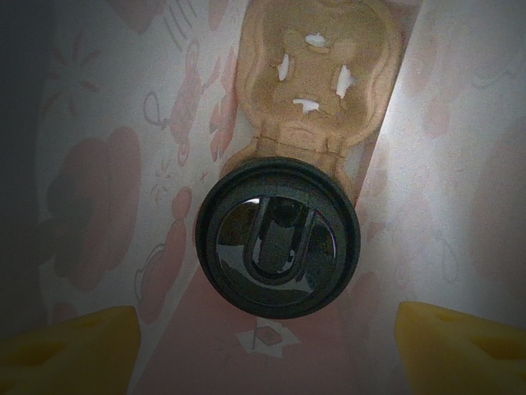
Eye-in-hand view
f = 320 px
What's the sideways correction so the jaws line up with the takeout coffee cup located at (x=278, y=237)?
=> Right by 0.6 centimeters
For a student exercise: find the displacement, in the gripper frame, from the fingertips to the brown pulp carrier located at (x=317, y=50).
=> Right by 4.2 centimeters, up by 6.9 centimeters, forward by 20.7 centimeters
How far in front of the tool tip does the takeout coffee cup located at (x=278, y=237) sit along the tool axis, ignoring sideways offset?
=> Around 6.6 centimeters
